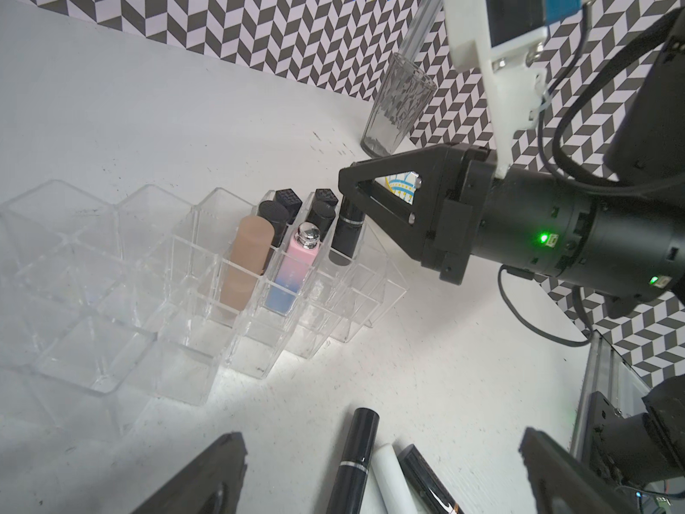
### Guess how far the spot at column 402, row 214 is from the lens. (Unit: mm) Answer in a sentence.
The distance between the lens and the spot at column 402, row 214 is 213mm.

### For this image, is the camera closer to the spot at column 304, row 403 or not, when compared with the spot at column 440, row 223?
nope

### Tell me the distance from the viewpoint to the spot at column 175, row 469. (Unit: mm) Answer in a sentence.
The camera sees the spot at column 175, row 469 at a depth of 164mm.

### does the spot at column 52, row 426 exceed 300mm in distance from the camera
nope

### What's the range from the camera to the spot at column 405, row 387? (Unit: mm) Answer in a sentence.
Seen from the camera, the spot at column 405, row 387 lies at a depth of 261mm.

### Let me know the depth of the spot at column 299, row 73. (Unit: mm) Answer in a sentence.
The spot at column 299, row 73 sits 607mm from the camera.

